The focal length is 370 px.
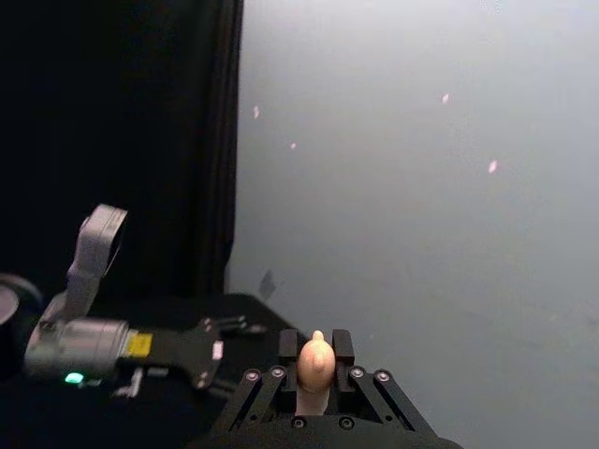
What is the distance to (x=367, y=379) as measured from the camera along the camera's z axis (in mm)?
144

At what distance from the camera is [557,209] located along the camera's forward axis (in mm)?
372

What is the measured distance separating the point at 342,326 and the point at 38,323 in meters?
0.45

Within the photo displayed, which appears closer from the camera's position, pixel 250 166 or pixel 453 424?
pixel 453 424

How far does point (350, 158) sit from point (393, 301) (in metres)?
0.24

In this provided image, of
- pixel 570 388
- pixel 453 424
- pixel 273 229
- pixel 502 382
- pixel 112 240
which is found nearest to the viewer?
pixel 112 240

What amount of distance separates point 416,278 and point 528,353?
15.9 cm

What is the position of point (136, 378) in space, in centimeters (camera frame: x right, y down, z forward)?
(-15.0, 14.3, 33.9)

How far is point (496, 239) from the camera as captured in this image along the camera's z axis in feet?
1.39

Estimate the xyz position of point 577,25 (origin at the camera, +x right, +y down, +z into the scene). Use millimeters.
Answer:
(273, -194, 357)

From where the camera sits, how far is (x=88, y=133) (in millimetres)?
828

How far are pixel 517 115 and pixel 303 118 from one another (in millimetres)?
412

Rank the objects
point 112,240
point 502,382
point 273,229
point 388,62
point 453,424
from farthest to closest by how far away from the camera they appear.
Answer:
point 273,229, point 388,62, point 453,424, point 502,382, point 112,240

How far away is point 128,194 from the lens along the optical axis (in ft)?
2.94

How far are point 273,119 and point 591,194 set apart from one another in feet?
2.04

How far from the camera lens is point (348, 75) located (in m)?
0.63

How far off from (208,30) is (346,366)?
986 mm

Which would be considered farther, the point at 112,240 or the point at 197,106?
the point at 197,106

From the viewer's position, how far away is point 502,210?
1.370 feet

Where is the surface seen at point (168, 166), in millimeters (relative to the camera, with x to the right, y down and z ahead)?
(-331, -147, 936)

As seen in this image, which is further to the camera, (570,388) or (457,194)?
(457,194)

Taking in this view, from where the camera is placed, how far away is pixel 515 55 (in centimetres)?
40.4

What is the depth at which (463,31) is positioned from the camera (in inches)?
17.84
